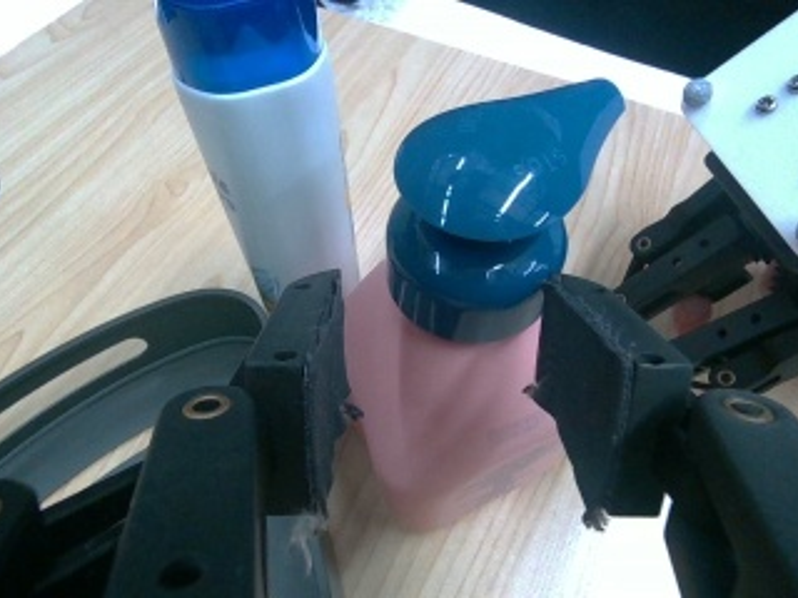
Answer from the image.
To bring the glossy blue teardrop-shaped cap seen at (495, 163) toward the white bottle seen at (245, 43), should the gripper drag it rightward in the image? no
From the camera's view, does putting your hand on the right side of the glossy blue teardrop-shaped cap seen at (495, 163) and pushing move the glossy blue teardrop-shaped cap seen at (495, 163) toward the white bottle seen at (245, 43)? yes
